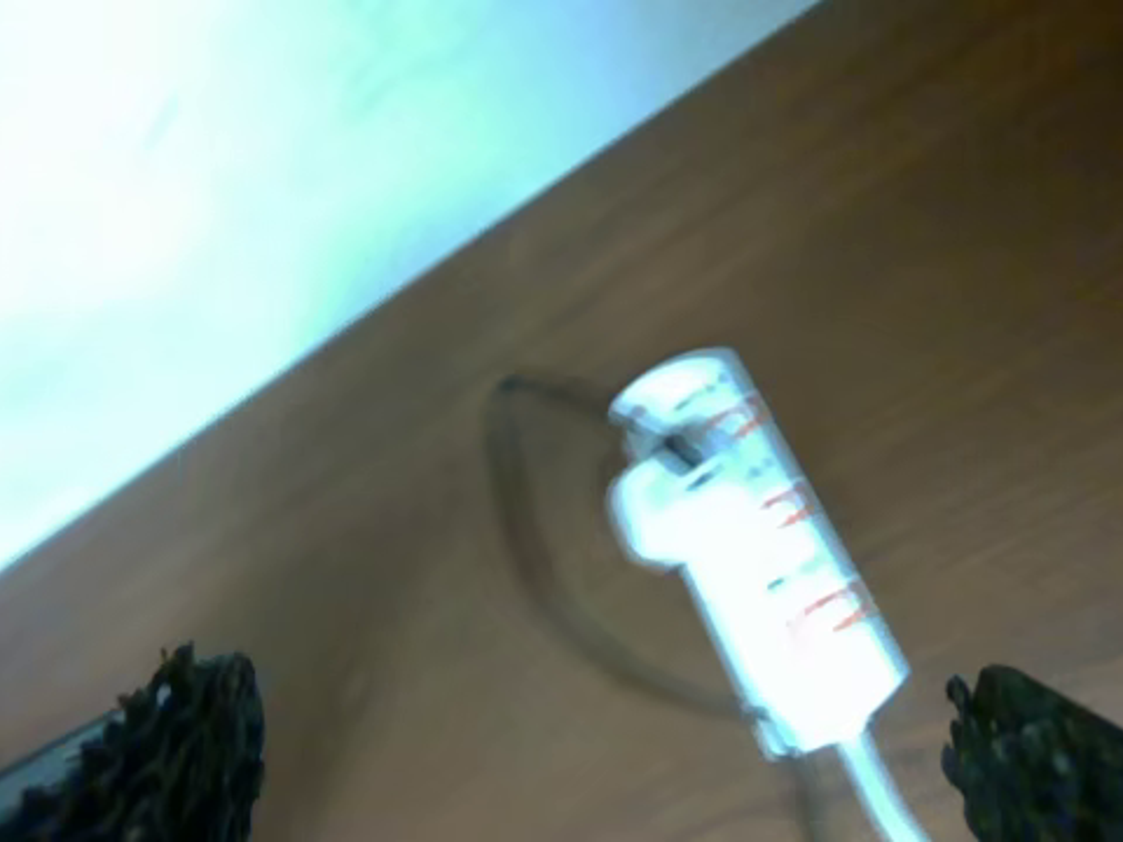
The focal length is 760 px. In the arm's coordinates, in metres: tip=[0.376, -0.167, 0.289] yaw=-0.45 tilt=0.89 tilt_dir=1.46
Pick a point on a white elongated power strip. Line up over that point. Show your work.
White elongated power strip: at (717, 515)
Going straight down, the gripper lands at: (859, 722)
Error right in the picture ≈ -0.055 m
Error up in the picture ≈ 0.092 m
Picture right, in the arm's axes = (cos(yaw), sin(yaw)) = (cos(-0.45), sin(-0.45)) = (0.900, -0.435)
Picture up, in the arm's axes = (-sin(yaw), cos(yaw)) = (0.435, 0.900)
Move = error right × picture right + error up × picture up = -0.055 × (0.900, -0.435) + 0.092 × (0.435, 0.900) = (-0.009, 0.107) m
Target = tip + move = (0.376, -0.167) + (-0.009, 0.107) = (0.367, -0.060) m
Distance to move = √((-0.009)² + 0.107²) = 0.107 m
Lined up before the move (within 0.02 m)? 0.107 ≥ 0.02, so no
